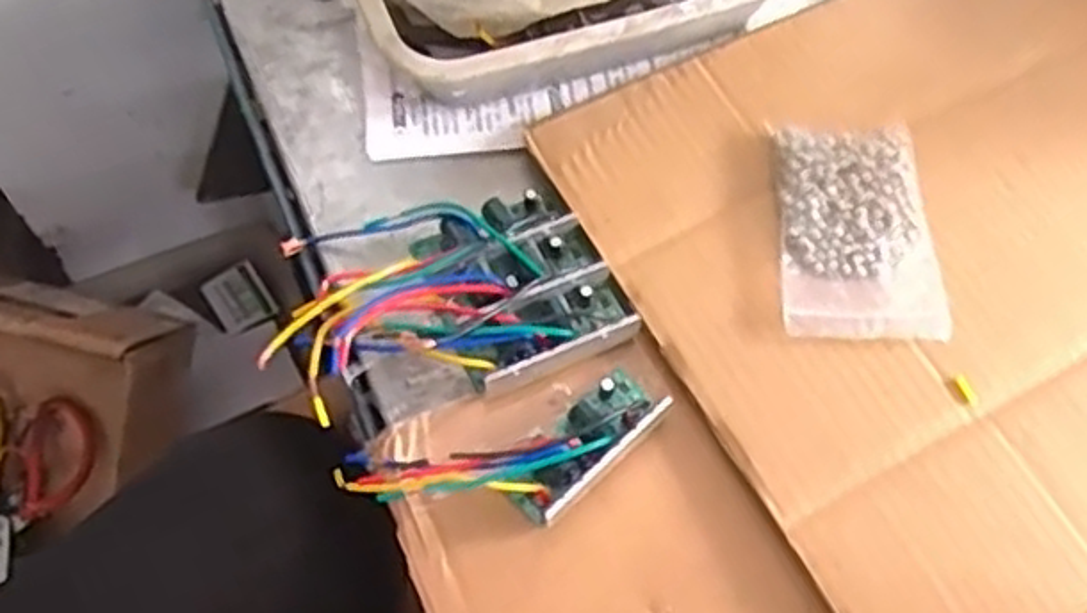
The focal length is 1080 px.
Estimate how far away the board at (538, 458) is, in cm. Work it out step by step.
Opposite edges: (373, 493), (673, 401)
Real span ≈ 14.0 cm
Span in pixels = √((673 - 373)² + (493 - 401)²) = 314 px
Depth = focal length × real span / span in pixels = 1080 × 14.0 / 314 = 48.2 cm
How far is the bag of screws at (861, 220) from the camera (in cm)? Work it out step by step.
Opposite edges: (861, 131), (861, 340)
Real span ≈ 10.5 cm
Span in pixels = 340 - 131 = 209 px
Depth = focal length × real span / span in pixels = 1080 × 10.5 / 209 = 54.3 cm
